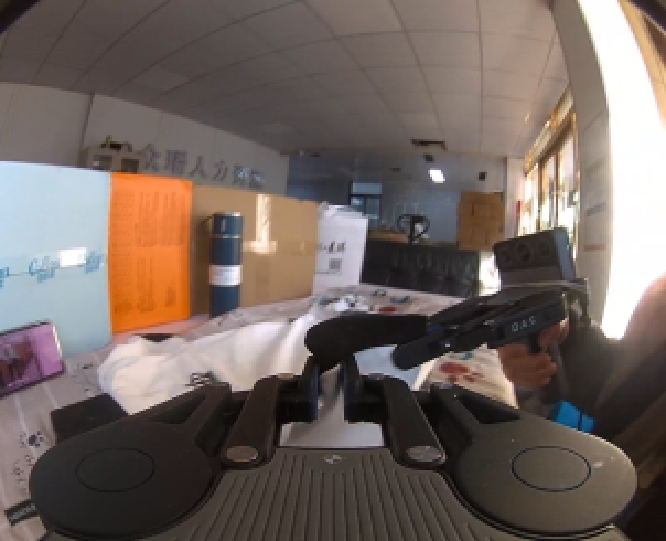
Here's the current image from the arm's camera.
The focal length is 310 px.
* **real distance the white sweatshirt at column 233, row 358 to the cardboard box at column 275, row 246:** 45 centimeters
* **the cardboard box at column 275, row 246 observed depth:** 78 centimeters
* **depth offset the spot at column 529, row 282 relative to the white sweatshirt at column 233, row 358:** -15 centimeters
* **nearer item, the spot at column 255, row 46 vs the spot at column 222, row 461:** The spot at column 222, row 461
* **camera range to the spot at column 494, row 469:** 5 centimeters
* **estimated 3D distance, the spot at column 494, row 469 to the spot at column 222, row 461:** 6 centimeters
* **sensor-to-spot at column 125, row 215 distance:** 45 centimeters
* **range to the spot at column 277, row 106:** 366 centimeters
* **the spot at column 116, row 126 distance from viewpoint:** 287 centimeters
